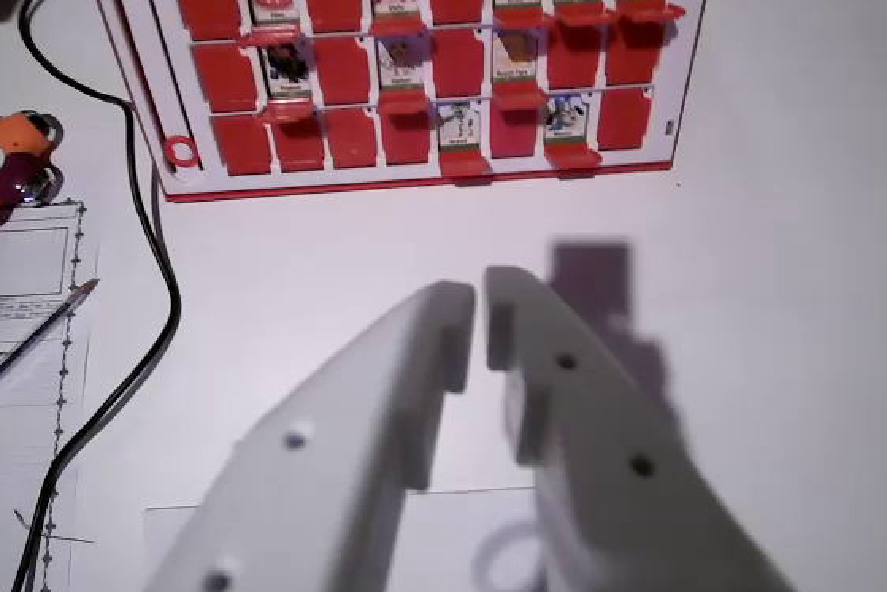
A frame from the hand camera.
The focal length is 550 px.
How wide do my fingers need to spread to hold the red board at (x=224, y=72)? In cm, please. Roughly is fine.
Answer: 3
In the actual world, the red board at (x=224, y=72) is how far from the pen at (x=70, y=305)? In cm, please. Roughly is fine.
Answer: 17
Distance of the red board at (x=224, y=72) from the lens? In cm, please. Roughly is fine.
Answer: 30
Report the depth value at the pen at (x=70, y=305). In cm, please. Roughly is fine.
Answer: 33
